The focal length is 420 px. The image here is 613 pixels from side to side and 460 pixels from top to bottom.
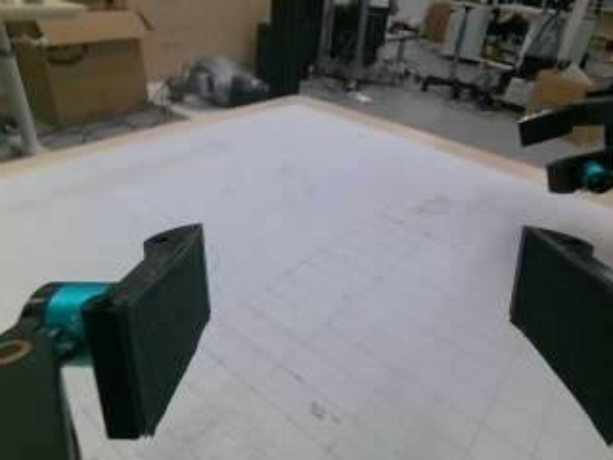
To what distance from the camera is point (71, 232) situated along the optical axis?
303mm

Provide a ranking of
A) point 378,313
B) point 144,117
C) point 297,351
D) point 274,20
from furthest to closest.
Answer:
point 144,117, point 274,20, point 378,313, point 297,351

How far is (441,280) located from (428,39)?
4.411 m

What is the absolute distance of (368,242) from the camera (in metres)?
0.322

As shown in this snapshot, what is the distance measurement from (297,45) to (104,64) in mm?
1285

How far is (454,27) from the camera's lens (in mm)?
3712

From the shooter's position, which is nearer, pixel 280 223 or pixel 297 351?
pixel 297 351

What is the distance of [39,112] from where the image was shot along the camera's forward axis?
215.7 centimetres

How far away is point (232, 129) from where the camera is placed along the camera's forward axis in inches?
19.92

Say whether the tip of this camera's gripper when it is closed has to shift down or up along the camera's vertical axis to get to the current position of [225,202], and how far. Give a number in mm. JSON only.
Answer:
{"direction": "up", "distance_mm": 31}

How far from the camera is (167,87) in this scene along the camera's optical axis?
2574 millimetres

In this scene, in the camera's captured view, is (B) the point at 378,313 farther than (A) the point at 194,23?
No

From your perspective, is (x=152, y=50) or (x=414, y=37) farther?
(x=414, y=37)

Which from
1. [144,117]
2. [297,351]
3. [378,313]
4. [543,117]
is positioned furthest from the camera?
[144,117]

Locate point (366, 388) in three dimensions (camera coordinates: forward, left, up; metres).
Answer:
(0.210, -0.031, -0.080)

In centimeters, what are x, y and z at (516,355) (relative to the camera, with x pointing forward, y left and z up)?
(23.5, -12.1, -7.2)

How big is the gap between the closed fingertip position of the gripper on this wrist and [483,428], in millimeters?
140

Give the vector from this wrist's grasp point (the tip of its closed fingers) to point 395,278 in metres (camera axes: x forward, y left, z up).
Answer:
(0.173, -0.048, -0.026)

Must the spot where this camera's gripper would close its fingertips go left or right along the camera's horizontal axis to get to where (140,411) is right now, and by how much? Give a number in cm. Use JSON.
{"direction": "left", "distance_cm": 4.1}

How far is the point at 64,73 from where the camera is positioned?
2.034 m

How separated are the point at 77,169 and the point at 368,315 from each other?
300 mm

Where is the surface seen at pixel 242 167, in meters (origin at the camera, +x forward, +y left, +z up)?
(0.416, 0.063, 0.062)

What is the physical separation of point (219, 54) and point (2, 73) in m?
1.688

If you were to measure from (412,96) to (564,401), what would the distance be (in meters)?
3.355

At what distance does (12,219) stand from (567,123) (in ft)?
1.425

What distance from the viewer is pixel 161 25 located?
2619 millimetres

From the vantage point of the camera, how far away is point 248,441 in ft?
0.600
